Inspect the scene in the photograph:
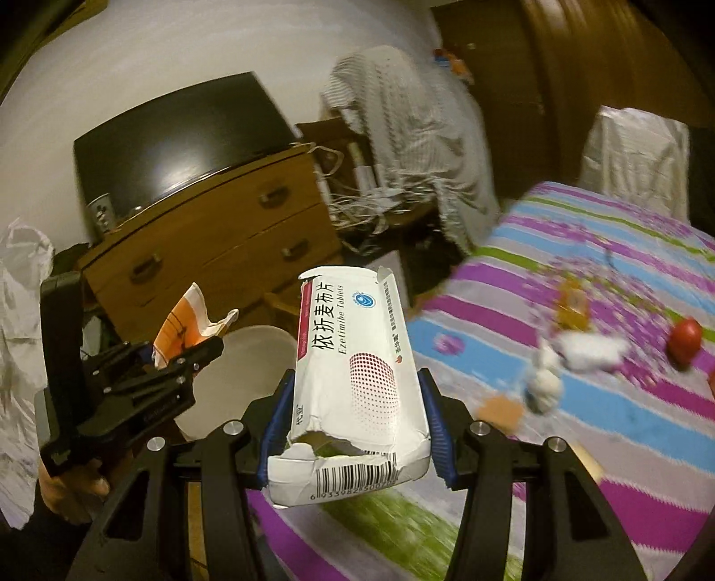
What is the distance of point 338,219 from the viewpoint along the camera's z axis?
1066mm

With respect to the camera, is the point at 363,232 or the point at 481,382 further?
the point at 363,232

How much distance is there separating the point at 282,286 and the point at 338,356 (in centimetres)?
80.7

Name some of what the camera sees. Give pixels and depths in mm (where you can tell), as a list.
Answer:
- orange-and-white wrapper [183,329]: 211 mm
- white bucket [233,380]: 500 mm
- striped tabletop [581,429]
- red apple [684,342]
- torn white tablet box [355,385]: 103 mm

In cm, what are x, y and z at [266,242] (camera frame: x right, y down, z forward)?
(-27.8, -19.5, 79.6)

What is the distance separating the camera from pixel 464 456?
6.8 cm

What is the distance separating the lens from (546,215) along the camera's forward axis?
64.8 centimetres

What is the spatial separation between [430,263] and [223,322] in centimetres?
118.3

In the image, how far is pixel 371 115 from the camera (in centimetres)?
116.5

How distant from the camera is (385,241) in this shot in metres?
1.116

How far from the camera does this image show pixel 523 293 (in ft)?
1.356

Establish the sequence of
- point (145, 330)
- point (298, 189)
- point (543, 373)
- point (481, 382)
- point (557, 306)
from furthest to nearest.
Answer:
point (298, 189) > point (145, 330) > point (557, 306) > point (481, 382) > point (543, 373)

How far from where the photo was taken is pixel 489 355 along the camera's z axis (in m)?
0.335

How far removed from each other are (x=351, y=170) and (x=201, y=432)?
1.321 m

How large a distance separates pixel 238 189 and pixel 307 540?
80.8cm

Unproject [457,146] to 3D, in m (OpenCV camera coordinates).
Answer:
(0.566, -0.894, 1.283)

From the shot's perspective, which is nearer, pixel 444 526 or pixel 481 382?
pixel 444 526

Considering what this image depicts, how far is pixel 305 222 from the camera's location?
2.860 feet
